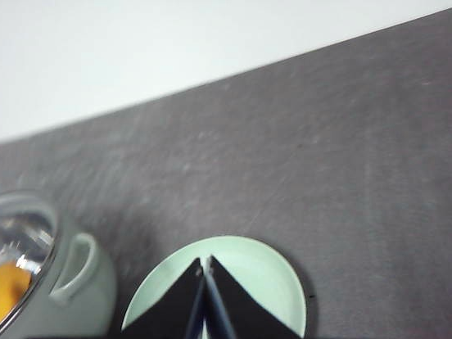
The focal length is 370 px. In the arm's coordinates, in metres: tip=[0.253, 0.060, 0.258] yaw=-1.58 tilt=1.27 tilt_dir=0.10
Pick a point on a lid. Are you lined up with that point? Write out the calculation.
Lid: at (11, 228)
Where the gripper would land, going straight down: below the picture
Gap right in the picture ≈ -0.316 m
Gap up in the picture ≈ 0.259 m
Picture right, in the arm's axes = (cos(yaw), sin(yaw)) = (cos(-1.58), sin(-1.58)) = (-0.009, -1.000)
Picture up, in the arm's axes = (-sin(yaw), cos(yaw)) = (1.000, -0.009)
Move = gap right × picture right + gap up × picture up = -0.316 × (-0.009, -1.000) + 0.259 × (1.000, -0.009) = (0.262, 0.314) m
New position = tip + move = (0.253, 0.060) + (0.262, 0.314) = (0.515, 0.374) m
Length of the move = √(0.262² + 0.314²) = 0.409 m
Lined up (within 0.02 m)? 0.409 ≥ 0.02, so no
